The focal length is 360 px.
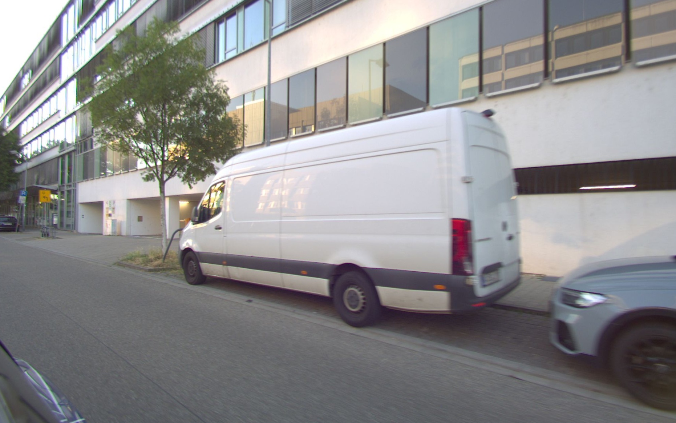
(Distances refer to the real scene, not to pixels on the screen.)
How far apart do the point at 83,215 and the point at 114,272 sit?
87.0 ft

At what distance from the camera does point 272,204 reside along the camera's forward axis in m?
5.69

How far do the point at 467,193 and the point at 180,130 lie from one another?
8.04 m

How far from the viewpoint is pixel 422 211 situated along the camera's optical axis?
13.1ft

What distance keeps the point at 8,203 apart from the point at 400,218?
68.5 m

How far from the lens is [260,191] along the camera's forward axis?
19.4ft

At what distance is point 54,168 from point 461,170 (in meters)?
42.3

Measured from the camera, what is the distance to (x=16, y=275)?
905 cm

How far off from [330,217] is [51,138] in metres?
43.4

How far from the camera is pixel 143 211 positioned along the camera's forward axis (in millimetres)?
24126

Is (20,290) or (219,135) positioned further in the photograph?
(219,135)

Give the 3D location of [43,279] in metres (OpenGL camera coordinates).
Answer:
(-6.89, -1.54, -8.44)

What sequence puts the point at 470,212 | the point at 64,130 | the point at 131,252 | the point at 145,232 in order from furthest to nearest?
the point at 64,130
the point at 145,232
the point at 131,252
the point at 470,212

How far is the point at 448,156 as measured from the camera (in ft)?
12.7

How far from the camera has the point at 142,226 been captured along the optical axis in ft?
78.9

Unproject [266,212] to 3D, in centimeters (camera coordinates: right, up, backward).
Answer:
(-114, -2, -577)

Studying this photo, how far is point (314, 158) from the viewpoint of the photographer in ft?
16.9

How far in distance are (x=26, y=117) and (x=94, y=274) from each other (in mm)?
48937

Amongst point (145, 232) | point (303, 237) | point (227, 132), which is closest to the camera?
point (303, 237)

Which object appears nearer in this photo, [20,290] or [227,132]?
[20,290]

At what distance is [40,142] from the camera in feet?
128

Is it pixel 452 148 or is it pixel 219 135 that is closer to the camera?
pixel 452 148

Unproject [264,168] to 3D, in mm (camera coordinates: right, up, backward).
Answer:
(-1205, 691, -5942)
